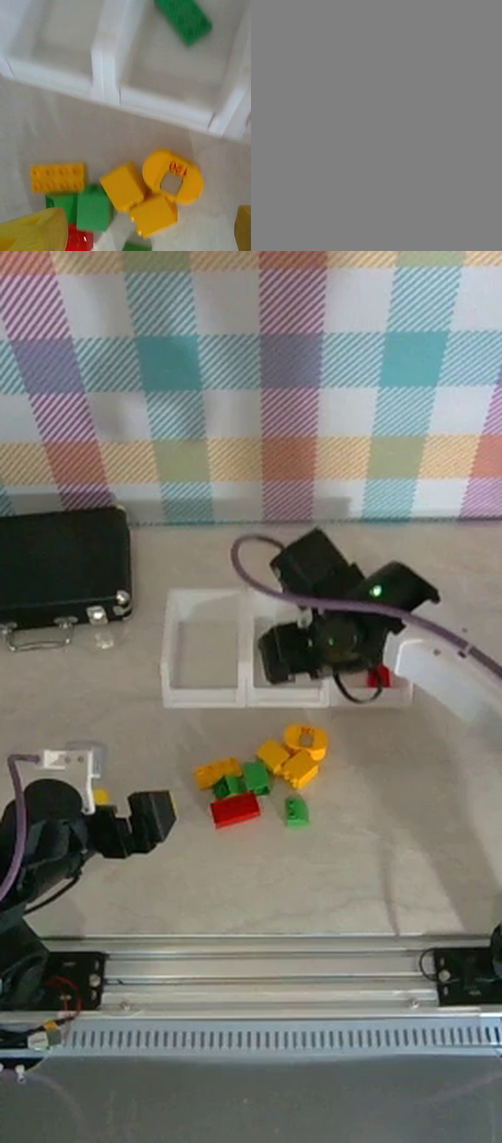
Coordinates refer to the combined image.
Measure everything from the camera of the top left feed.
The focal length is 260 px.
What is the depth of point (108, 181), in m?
0.27
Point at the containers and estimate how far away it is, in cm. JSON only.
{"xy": [106, 63], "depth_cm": 22.3}
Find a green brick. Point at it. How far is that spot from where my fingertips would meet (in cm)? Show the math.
Where the fingertips would meet: pixel (150, 221), depth ≈ 9.3 cm
Green brick: pixel (182, 11), depth ≈ 26.3 cm
Forward = object depth − fingertip depth = 26.3 − 9.3 = 17.0 cm
Right of the fingertips ≈ 3.5 cm
Down from the fingertips ≈ -14.8 cm
Total distance = √(forward² + right² + down²) = √(17.0² + 3.5² + (-14.8)²) = 22.8 cm
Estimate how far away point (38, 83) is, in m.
0.27
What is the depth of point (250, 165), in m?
0.28
